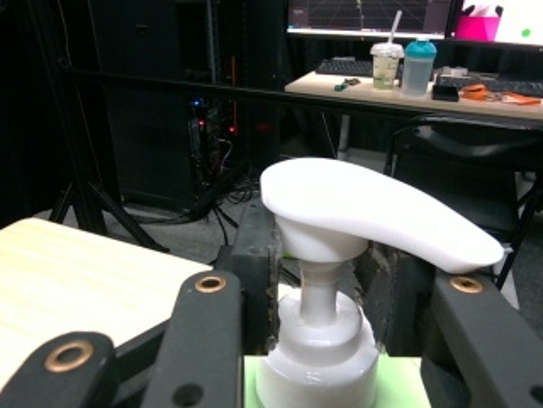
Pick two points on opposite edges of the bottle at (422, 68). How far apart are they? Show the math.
Actual size: about 7.9 cm
Edge pixels: (405, 65), (432, 70)
Size in the image = sqrt((432 - 405)^2 + (70 - 65)^2) = 27 px
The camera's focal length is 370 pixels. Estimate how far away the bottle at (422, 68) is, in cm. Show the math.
Depth = focal length * actual size / size in the image = 370 * 7.9 / 27 = 108.3 cm
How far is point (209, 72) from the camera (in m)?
2.102
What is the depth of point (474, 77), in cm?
138.5
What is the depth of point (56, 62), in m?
1.324
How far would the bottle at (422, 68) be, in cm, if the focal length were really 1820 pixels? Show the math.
Depth = focal length * actual size / size in the image = 1820 * 7.9 / 27 = 532.5 cm
